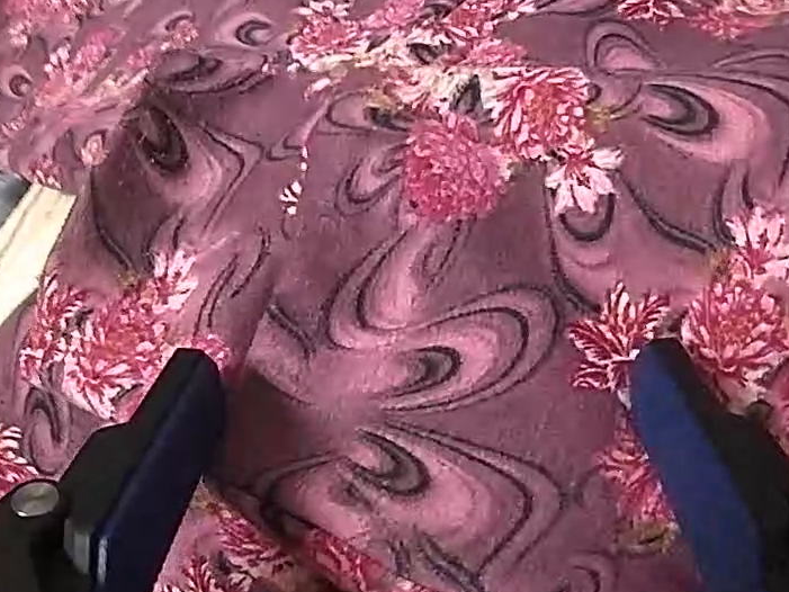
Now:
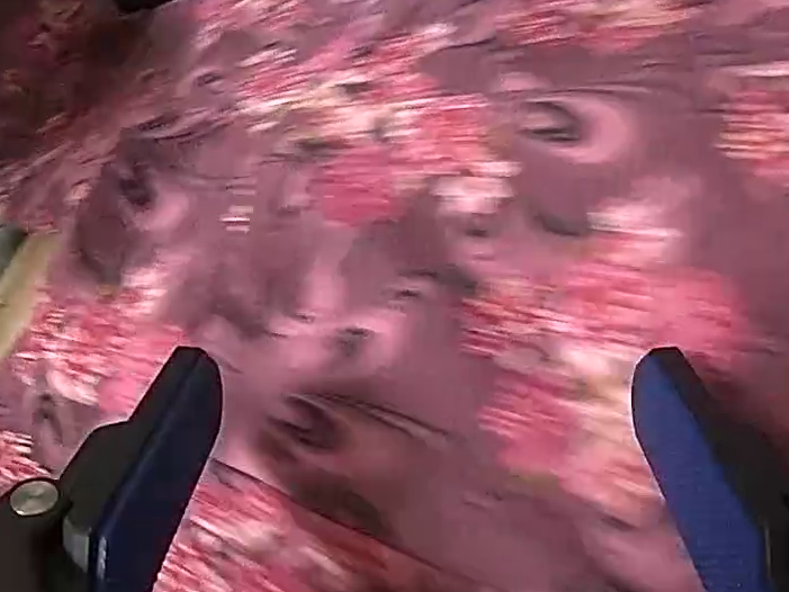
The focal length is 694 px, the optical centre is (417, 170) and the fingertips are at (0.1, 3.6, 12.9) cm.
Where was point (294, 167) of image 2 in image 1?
[356, 139]
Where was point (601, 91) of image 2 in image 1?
[720, 80]
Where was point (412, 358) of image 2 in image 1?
[505, 384]
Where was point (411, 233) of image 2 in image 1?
[503, 229]
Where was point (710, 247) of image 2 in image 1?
out of view
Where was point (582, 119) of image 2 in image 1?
[705, 110]
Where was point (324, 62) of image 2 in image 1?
[388, 19]
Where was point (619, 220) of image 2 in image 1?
[745, 231]
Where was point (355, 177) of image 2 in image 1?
[433, 156]
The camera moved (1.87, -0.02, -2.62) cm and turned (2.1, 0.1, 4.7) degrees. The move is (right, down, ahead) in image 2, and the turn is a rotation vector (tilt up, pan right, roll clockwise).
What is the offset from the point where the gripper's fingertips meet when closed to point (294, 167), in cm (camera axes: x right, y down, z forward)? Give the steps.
Same point in image 1: (356, 139)
Lens distortion: small
Corrected for the turn = (356, 139) rotated by (-2.1, -0.1, -4.7) degrees = (354, 170)
Shift in x = 354 - 294 = 60 px
Pixels from centre = 354 - 417 = -63 px
Depth = (focal length · move right - pixels from centre · move ahead) / shift = (694 · 1.87 - (-63) · (-2.62)) / 60 = (1297.78 - 165.06) / 60 = 1132.72 / 60 = 18.9 cm
Right of the camera = (x - centre x) · depth / focal length = (294 - 417) · 18.9 / 694 = -3.3 cm
Down from the camera = (y - centre y) · depth / focal length = (167 - 170) · 18.9 / 694 = -0.1 cm
Offset = (right, down, depth) - fingertips = (-3.3, -0.1, 18.9) - (0.1, 3.6, 12.9) = (-3.4, -3.7, 6.0) cm
Between the fingers? no
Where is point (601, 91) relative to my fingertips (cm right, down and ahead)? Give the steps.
Same point in image 1: (720, 80)
Lens distortion: too large to triangulate
Depth ≈ 17.1 cm
Right of the camera ≈ 4.7 cm
Down from the camera ≈ -2.0 cm
Offset = (right, down, depth) - fingertips = (4.7, -2.0, 17.1) - (0.1, 3.6, 12.9) = (4.6, -5.6, 4.2) cm
Between the fingers? no
